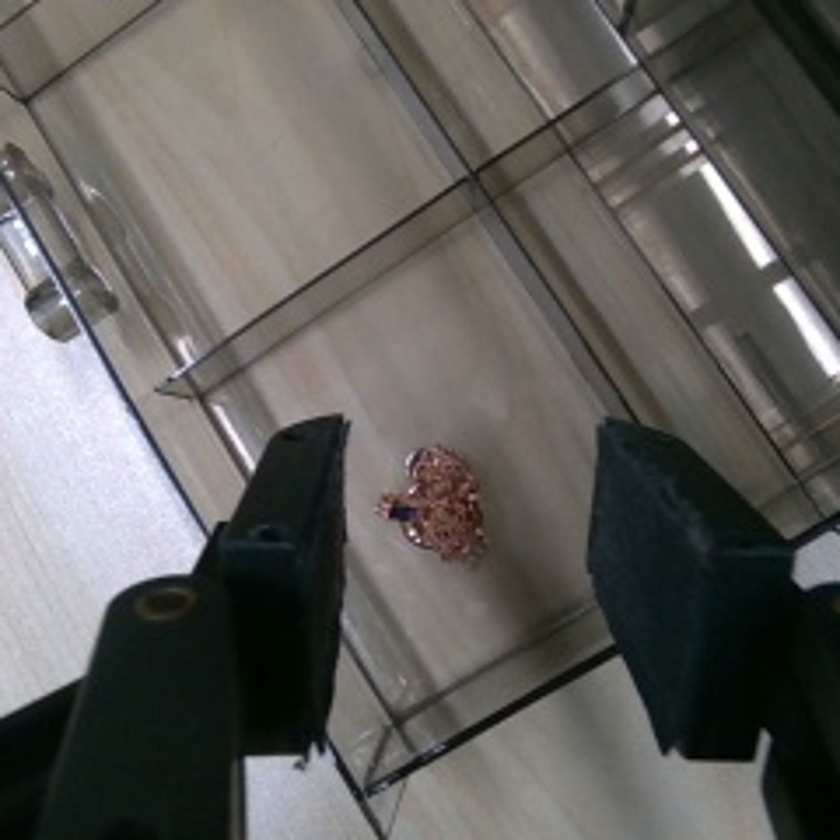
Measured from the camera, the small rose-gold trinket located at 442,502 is 14.0 cm away.
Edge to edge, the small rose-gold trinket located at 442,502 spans 2.0 cm.
